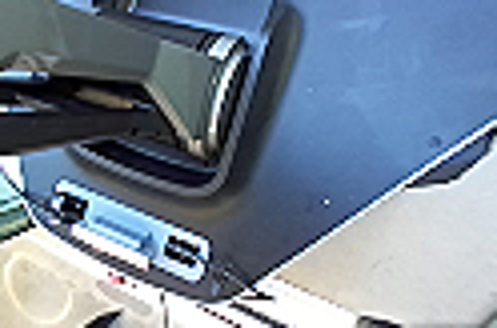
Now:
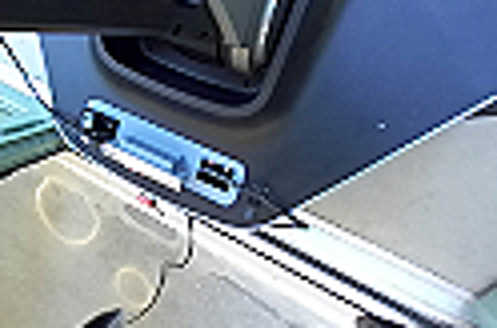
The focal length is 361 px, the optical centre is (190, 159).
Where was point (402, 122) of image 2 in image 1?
[343, 196]
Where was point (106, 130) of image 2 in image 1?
[74, 210]
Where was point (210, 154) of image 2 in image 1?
[175, 230]
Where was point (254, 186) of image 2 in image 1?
[218, 262]
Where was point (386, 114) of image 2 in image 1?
[329, 189]
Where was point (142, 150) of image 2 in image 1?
[110, 229]
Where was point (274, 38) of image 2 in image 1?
[224, 128]
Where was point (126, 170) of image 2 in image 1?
[93, 250]
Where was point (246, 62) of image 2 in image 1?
[201, 149]
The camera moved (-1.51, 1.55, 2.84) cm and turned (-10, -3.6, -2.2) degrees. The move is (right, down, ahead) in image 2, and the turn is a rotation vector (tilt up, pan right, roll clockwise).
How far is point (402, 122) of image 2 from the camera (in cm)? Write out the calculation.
In image 1: (343, 196)
Lens distortion: small
Without the rotation = (343, 196) rotated by (10, 3.6, 2.2) degrees = (369, 139)
Disparity in x = 369 − 402 = -33 px
Pixels from centre = 369 − 190 = 179 px
Depth = (focal length × move right − pixels from centre × move ahead) ÷ disparity = (361 × (-1.51) − 179 × 2.84) ÷ (-33) = (-545.11 − 508.36) ÷ (-33) = -1053.47 ÷ (-33) = 31.9 cm
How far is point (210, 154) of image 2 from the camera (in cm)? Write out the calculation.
In image 1: (175, 230)
Lens distortion: small
Without the rotation = (175, 230) rotated by (10, 3.6, 2.2) degrees = (196, 166)
Disparity in x = 196 − 210 = -14 px
Pixels from centre = 196 − 190 = 6 px
Depth = (focal length × move right − pixels from centre × move ahead) ÷ disparity = (361 × (-1.51) − 6 × 2.84) ÷ (-14) = (-545.11 − 17.04) ÷ (-14) = -562.15 ÷ (-14) = 40.2 cm
